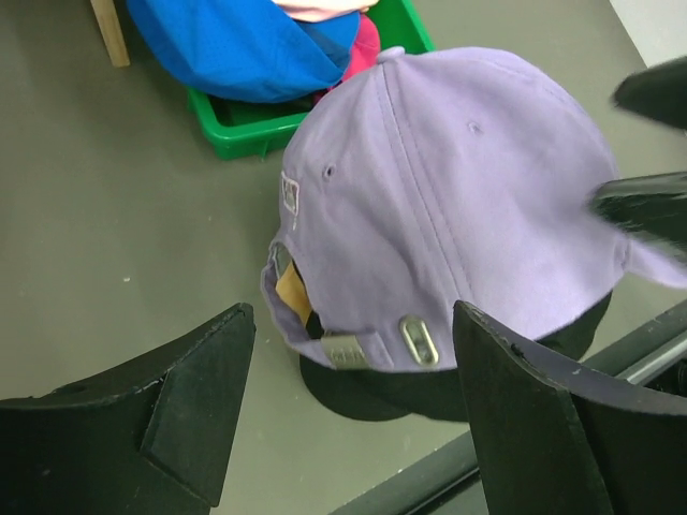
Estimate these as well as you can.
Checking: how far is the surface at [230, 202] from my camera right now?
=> roughly 370 millimeters
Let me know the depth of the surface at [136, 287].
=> roughly 325 millimeters
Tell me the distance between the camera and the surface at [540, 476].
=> roughly 79 millimeters
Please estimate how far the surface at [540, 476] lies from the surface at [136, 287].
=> roughly 319 millimeters
